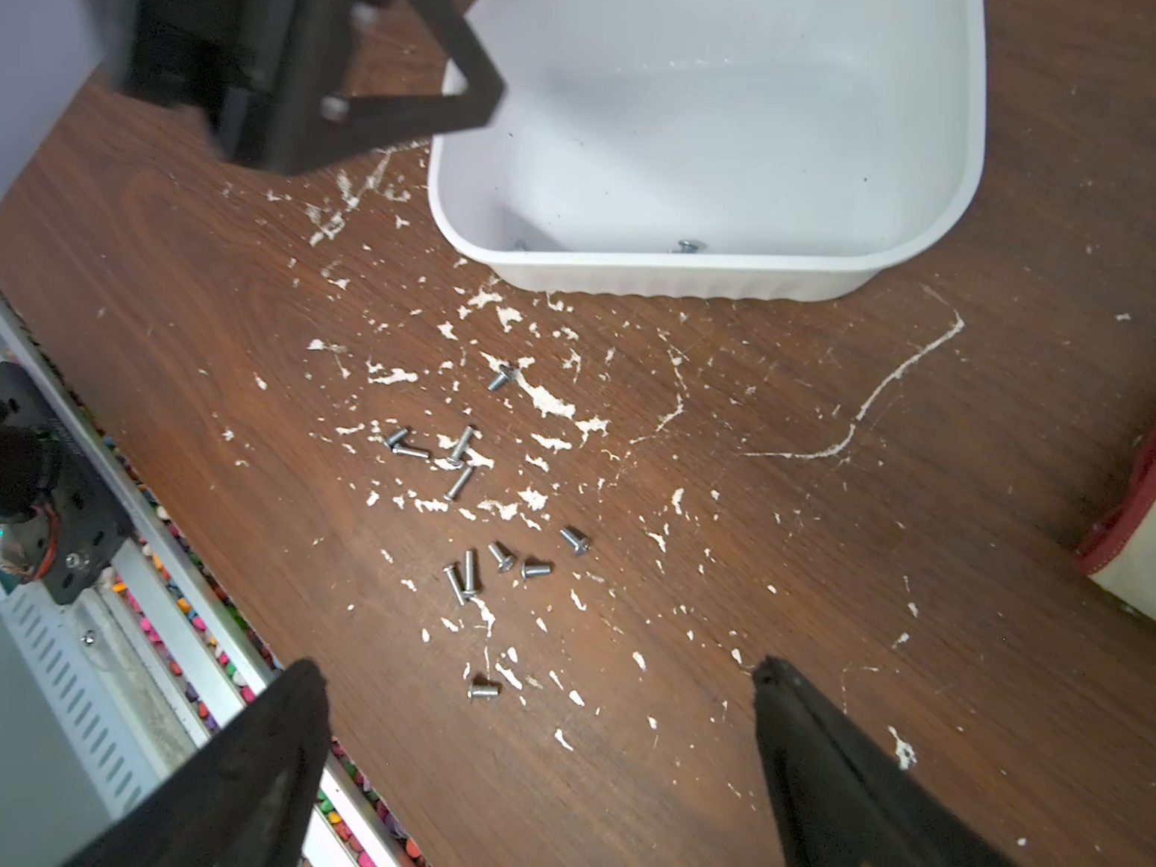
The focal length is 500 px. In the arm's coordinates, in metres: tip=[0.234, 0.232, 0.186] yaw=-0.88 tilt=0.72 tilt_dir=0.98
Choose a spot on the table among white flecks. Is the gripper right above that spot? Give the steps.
Table among white flecks: pixel (544, 401)
Where the gripper would land: (619, 587)
Offset right in the image ≈ -0.040 m
Offset up in the image ≈ 0.096 m
Image right, in the arm's axes = (cos(yaw), sin(yaw)) = (cos(-0.88), sin(-0.88)) = (0.637, -0.771)
Image up, in the arm's axes = (-sin(yaw), cos(yaw)) = (0.771, 0.637)
Move = offset right × image right + offset up × image up = -0.040 × (0.637, -0.771) + 0.096 × (0.771, 0.637) = (0.049, 0.092) m
Target = tip + move = (0.234, 0.232) + (0.049, 0.092) = (0.283, 0.324) m
Distance to move = √(0.049² + 0.092²) = 0.104 m
Lined up (within 0.02 m)? 0.104 ≥ 0.02, so no
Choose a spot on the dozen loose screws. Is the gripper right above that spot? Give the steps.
Dozen loose screws: pixel (460, 483)
Where the gripper would land: (619, 587)
Offset right in the image ≈ -0.091 m
Offset up in the image ≈ 0.052 m
Image right, in the arm's axes = (cos(yaw), sin(yaw)) = (cos(-0.88), sin(-0.88)) = (0.637, -0.771)
Image up, in the arm's axes = (-sin(yaw), cos(yaw)) = (0.771, 0.637)
Move = offset right × image right + offset up × image up = -0.091 × (0.637, -0.771) + 0.052 × (0.771, 0.637) = (-0.018, 0.103) m
Target = tip + move = (0.234, 0.232) + (-0.018, 0.103) = (0.216, 0.335) m
Distance to move = √((-0.018)² + 0.103²) = 0.105 m
Lined up (within 0.02 m)? 0.105 ≥ 0.02, so no
